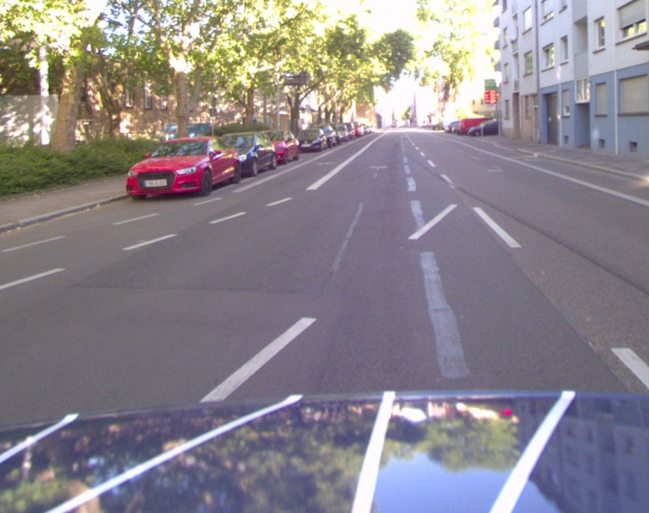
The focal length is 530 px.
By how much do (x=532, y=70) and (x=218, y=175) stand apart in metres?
25.6

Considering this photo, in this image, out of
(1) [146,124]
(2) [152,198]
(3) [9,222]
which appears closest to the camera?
(3) [9,222]

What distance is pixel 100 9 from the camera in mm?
14701

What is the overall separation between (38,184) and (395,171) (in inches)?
399

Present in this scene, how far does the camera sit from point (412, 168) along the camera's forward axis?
18.2 meters

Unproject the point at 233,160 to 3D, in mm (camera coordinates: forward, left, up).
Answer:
(15030, 2473, 2748)

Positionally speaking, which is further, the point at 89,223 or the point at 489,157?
the point at 489,157

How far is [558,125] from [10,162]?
83.4 ft

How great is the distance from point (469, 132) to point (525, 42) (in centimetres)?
1991

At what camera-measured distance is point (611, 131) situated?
1967 cm

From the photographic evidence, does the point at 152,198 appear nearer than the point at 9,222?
No

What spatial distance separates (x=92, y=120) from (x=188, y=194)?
35276 mm

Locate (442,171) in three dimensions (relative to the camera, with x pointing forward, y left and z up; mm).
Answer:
(17019, -3970, 2787)

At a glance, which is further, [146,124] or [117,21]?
[146,124]

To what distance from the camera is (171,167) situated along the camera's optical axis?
12514mm

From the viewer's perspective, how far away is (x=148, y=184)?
490 inches

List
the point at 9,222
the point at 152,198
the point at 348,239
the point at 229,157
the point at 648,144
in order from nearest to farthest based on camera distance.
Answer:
the point at 348,239 < the point at 9,222 < the point at 152,198 < the point at 229,157 < the point at 648,144

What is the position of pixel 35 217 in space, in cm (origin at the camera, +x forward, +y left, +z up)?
(1134, 560, 89)

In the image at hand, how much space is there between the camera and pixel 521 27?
32806 millimetres

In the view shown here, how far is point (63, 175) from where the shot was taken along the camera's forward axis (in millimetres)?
14420

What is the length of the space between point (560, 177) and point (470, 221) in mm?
7536

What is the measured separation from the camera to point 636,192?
11475 millimetres

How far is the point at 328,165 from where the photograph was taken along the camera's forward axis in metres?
21.8
